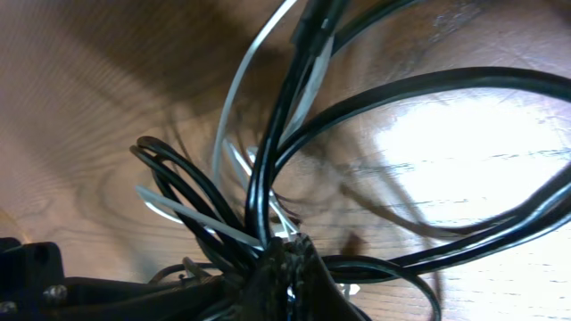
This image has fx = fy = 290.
**Question:** How far is the point at column 22, row 197 away from the point at column 459, row 164 in m? Number only.
**Answer:** 0.700

**Question:** does the camera sit more than 0.66 metres from the point at column 77, row 176
Write 1 for yes and 0 for no.
**Answer:** 0

**Question:** What's the depth of the point at column 191, row 296 in this frame in m? Number only.
**Answer:** 0.091

**Question:** At what distance from the camera does the point at column 22, row 197 appear in m? Number only.
**Answer:** 0.535

